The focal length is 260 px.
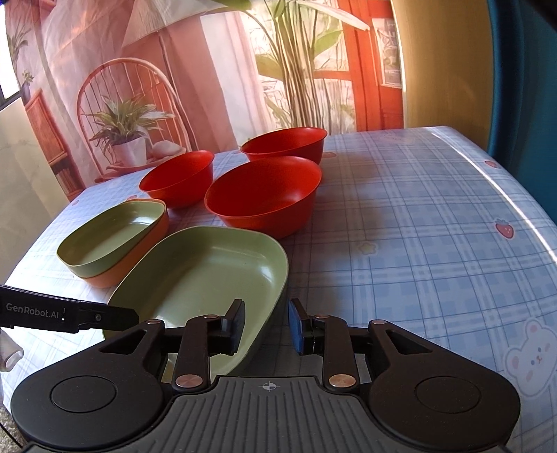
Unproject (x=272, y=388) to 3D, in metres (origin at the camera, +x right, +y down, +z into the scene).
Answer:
(0.001, 0.034, 0.055)

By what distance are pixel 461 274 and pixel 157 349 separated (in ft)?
0.714

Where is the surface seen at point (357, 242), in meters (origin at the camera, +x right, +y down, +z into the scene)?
(0.083, -0.001, 0.230)

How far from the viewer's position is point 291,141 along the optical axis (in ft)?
1.225

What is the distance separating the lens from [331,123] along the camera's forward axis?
1.675 ft

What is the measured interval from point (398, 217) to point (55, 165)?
3.800 ft

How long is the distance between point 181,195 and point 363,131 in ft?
1.204

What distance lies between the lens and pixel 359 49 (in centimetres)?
38.1

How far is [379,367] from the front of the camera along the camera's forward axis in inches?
2.63

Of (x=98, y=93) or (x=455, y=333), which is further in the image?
(x=98, y=93)

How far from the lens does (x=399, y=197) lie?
0.864 ft

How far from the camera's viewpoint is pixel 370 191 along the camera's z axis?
11.19 inches

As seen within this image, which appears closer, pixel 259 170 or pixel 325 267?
pixel 325 267

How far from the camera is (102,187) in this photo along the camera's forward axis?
22.58 inches

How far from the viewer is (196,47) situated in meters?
0.439

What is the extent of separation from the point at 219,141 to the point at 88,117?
45.8 centimetres

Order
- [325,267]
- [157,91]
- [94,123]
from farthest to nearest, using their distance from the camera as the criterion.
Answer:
[94,123]
[157,91]
[325,267]
